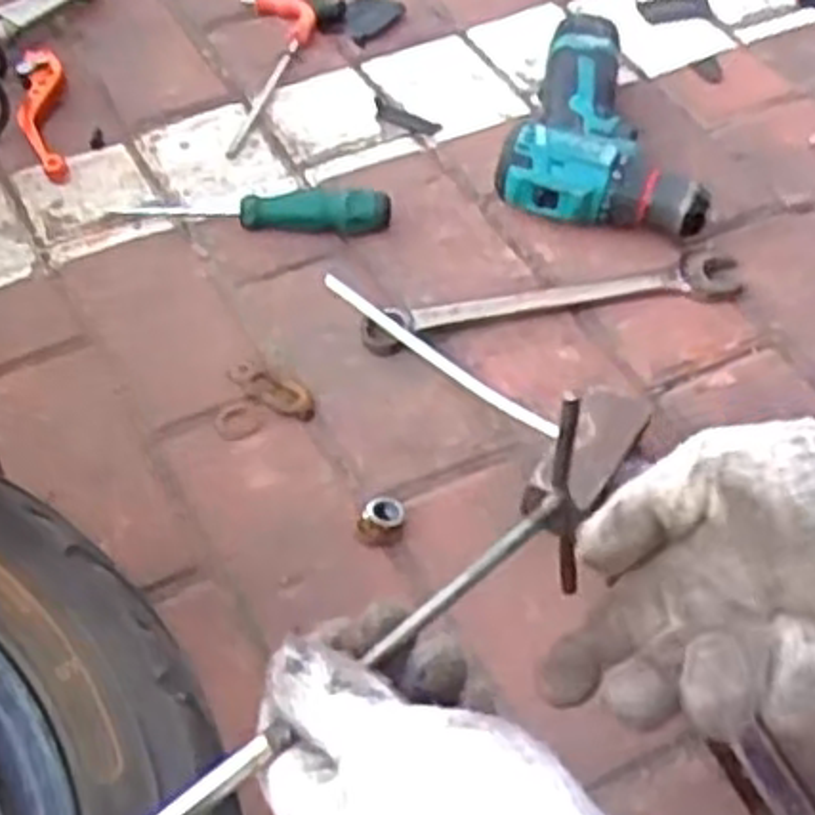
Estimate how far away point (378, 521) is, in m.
0.661
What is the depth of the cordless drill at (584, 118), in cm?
84.5
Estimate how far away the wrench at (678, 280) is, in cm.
76.6
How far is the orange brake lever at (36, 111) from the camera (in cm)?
90.7
